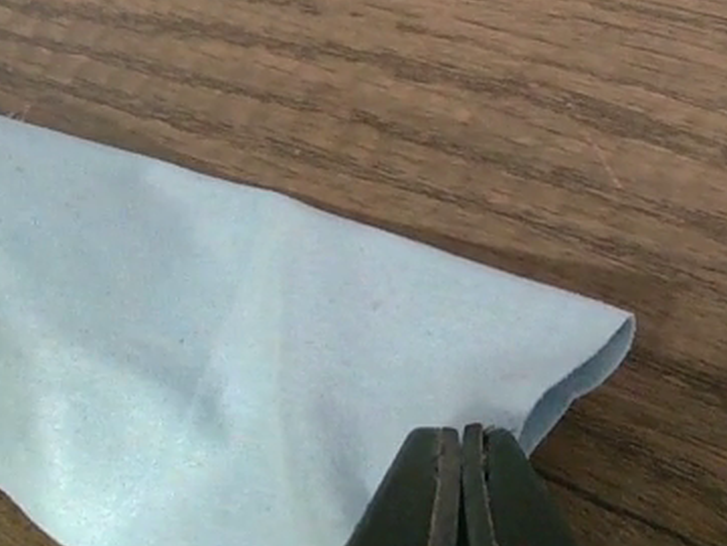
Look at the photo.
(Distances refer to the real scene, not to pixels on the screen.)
I'd like to know the distance between the spot at (386, 219) and the spot at (342, 162).
Answer:
15 millimeters.
In terms of depth, which comes first from the camera: the spot at (342, 162) or the spot at (352, 397)?
Options: the spot at (342, 162) | the spot at (352, 397)
Answer:
the spot at (352, 397)
what depth is the spot at (19, 496) at
Options: 127 millimeters | 69 millimeters
Answer:
127 millimeters
Which is at less depth: the spot at (386, 219) or the spot at (293, 326)?
Options: the spot at (293, 326) | the spot at (386, 219)
Answer:
the spot at (293, 326)
Guess how far the spot at (396, 276) is from the lens.
Options: 73 millimeters | 109 millimeters | 49 millimeters
Answer:
109 millimeters
How much distance lies between the spot at (293, 326) and the spot at (396, 276), point to point?
Answer:
16 millimeters.
is the spot at (647, 185) closer than 65 millimeters to the camera
Options: No | Yes
Answer:
No
